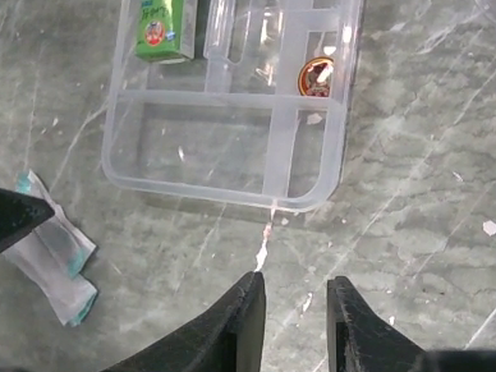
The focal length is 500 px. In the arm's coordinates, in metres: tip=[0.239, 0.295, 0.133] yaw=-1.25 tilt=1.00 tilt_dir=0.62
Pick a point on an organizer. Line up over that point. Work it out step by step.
Organizer: at (219, 125)
Going straight down, the gripper lands at: (407, 268)
Offset right in the image ≈ -0.116 m
Offset up in the image ≈ 0.085 m
Image right, in the arm's axes = (cos(yaw), sin(yaw)) = (cos(-1.25), sin(-1.25)) = (0.315, -0.949)
Image up, in the arm's axes = (-sin(yaw), cos(yaw)) = (0.949, 0.315)
Move = offset right * image right + offset up * image up = -0.116 * (0.315, -0.949) + 0.085 * (0.949, 0.315) = (0.044, 0.137) m
New position = tip + move = (0.239, 0.295) + (0.044, 0.137) = (0.283, 0.432) m
Length of the move = sqrt(0.044^2 + 0.137^2) = 0.144 m
Lined up before the move (within 0.02 m)? 0.144 >= 0.02, so no
